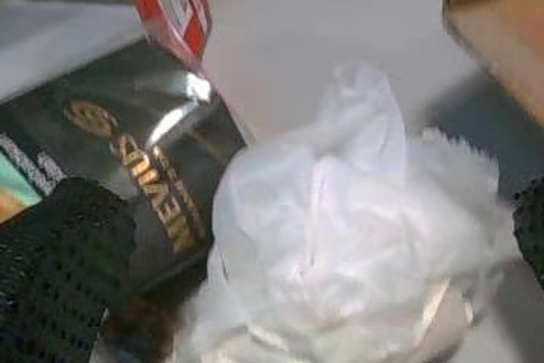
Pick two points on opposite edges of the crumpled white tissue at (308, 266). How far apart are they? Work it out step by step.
Physical span ≈ 4.4 cm
Opposite edges: (215, 203), (439, 354)
Span in the image = √((439 − 215)² + (354 − 203)²) = 270 px
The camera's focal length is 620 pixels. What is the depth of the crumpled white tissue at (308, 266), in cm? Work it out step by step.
Distance from the camera = focal length × physical span ÷ span in the image = 620 × 4.4 ÷ 270 = 10.1 cm
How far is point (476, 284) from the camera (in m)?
0.097
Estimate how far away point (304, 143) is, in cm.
11.3
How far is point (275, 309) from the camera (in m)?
0.096
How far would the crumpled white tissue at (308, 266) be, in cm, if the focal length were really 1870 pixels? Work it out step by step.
Distance from the camera = focal length × physical span ÷ span in the image = 1870 × 4.4 ÷ 270 = 30.5 cm
